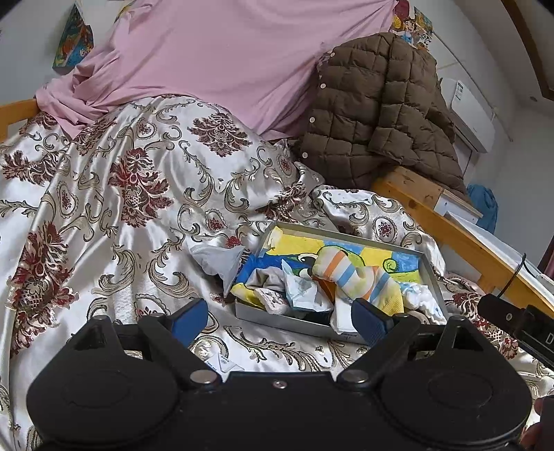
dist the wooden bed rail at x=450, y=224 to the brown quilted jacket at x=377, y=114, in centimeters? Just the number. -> 45.1
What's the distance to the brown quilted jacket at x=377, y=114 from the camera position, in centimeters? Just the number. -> 76.5
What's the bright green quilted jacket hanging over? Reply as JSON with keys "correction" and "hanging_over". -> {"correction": "the quilted jacket is brown, not bright green", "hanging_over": "the wooden frame at the back of the bed or sofa"}
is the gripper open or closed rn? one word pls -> Open
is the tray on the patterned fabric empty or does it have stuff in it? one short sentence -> It has a pile of small cloth-like items in it.
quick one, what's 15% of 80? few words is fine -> 12, since 10% is 8 and 5% is 4
